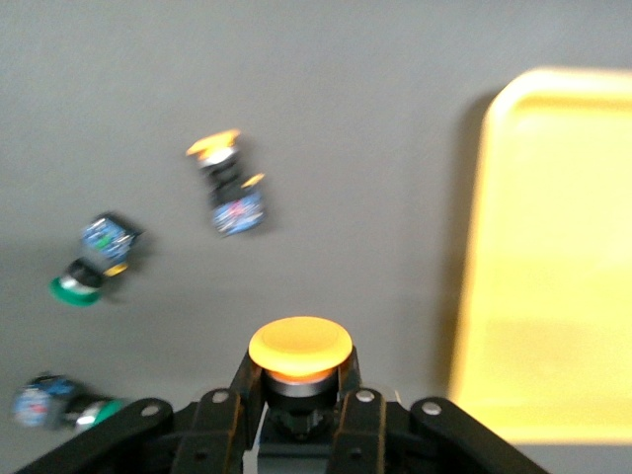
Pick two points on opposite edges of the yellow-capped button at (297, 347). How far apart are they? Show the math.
Actual size ≈ 3.9 cm
Edges: (249, 347), (352, 347)
Size in pixels = 352 - 249 = 103 px
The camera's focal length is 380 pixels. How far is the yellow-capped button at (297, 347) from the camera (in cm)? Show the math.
Distance = focal length × actual size / size in pixels = 380 × 3.9 / 103 = 14.4 cm
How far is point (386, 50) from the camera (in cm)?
31.3
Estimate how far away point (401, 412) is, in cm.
11.7
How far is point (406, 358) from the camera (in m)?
0.38
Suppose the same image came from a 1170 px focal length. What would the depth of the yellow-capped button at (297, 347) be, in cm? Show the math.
Distance = focal length × actual size / size in pixels = 1170 × 3.9 / 103 = 44.3 cm
